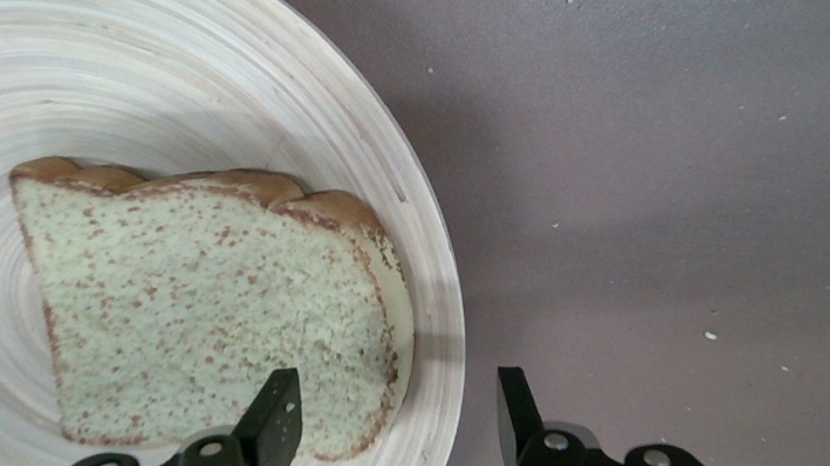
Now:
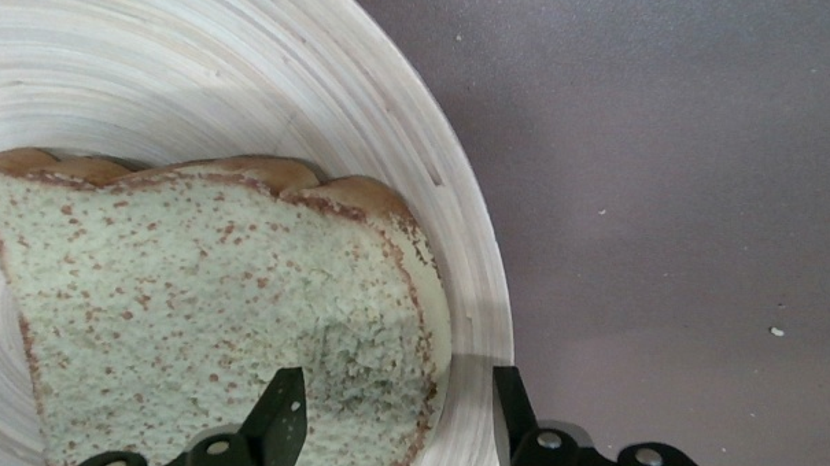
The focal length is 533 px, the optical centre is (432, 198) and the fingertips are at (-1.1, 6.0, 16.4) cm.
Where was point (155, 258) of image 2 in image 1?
[162, 255]
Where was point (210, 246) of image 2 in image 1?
[209, 247]
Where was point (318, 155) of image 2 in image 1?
[303, 171]
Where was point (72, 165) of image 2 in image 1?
[92, 173]
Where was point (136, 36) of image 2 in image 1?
[150, 66]
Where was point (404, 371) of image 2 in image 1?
[370, 359]
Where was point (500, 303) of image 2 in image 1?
[454, 303]
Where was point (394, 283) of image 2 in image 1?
[362, 283]
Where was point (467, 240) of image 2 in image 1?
[426, 248]
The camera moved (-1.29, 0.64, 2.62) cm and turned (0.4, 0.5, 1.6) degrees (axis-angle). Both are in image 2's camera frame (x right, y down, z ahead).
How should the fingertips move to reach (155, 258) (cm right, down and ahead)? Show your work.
In image 1: (162, 255)
Lens distortion: small
With the camera's turn undone = (162, 255) rotated by (-0.4, -0.5, -1.6) degrees = (158, 267)
Shift in y = 267 - 258 = 9 px, too small to triangulate
Depth ≈ 16.4 cm
Right of the camera = (x - centre x) × depth / focal length = (155 - 432) × 16.4 / 533 = -8.5 cm
Down from the camera = (y - centre y) × depth / focal length = (258 - 198) × 16.4 / 533 = 1.8 cm
From the fingertips = (right, down, depth) - fingertips = (-8.5, 1.8, 16.4) - (-1.1, 6.0, 16.4) = (-7.4, -4.2, 0.0) cm
Would the fingertips close on that exact spot? no
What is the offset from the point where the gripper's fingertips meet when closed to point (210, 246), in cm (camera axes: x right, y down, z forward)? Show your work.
In image 1: (209, 247)
Lens distortion: small, but the parallax is too slight for a reliable depth
Depth ≈ 16.0 cm
Right of the camera = (x - centre x) × depth / focal length = (210 - 432) × 16.0 / 533 = -6.7 cm
Down from the camera = (y - centre y) × depth / focal length = (246 - 198) × 16.0 / 533 = 1.4 cm
From the fingertips = (right, down, depth) - fingertips = (-6.7, 1.4, 16.0) - (-1.1, 6.0, 16.4) = (-5.6, -4.6, -0.4) cm
Would the fingertips close on that exact spot? no
